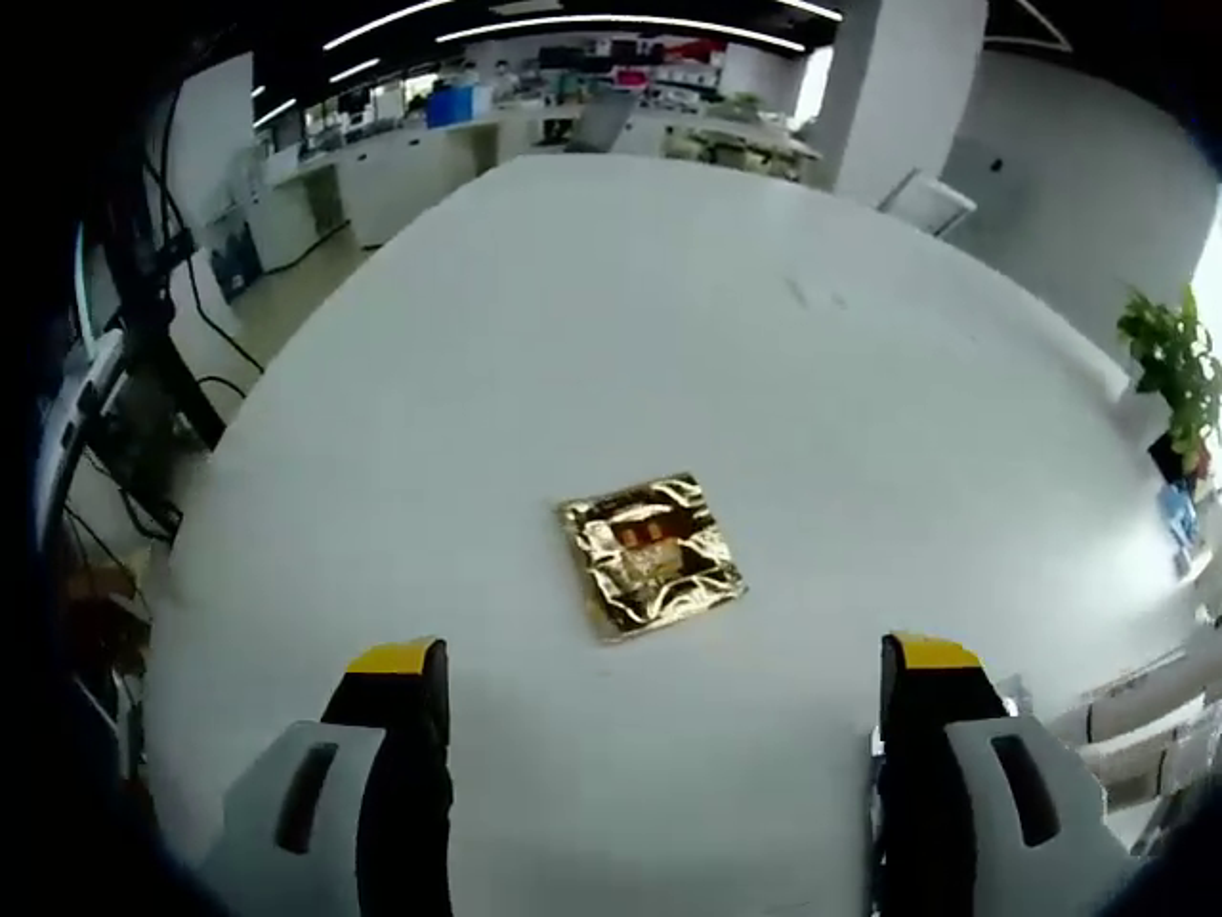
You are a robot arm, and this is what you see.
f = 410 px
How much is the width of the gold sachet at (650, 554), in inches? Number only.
2.4
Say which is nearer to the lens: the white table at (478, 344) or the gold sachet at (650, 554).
gold sachet
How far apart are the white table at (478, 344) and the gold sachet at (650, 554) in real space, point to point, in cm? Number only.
17.3
